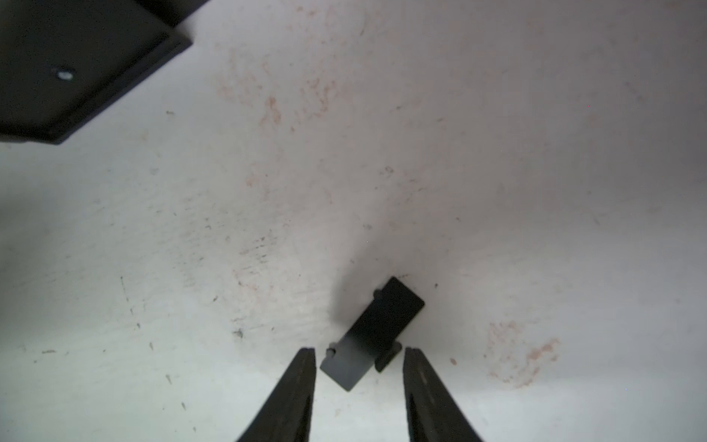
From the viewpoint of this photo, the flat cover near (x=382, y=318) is 4.3 inches away.
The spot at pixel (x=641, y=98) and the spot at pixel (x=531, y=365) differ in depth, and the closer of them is the spot at pixel (x=641, y=98).
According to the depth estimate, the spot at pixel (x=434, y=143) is 3.7 inches from the camera.
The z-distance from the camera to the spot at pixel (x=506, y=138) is 3.6 inches.
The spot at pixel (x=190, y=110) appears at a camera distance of 4.2 inches.
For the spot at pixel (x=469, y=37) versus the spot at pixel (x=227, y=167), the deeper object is the spot at pixel (x=227, y=167).
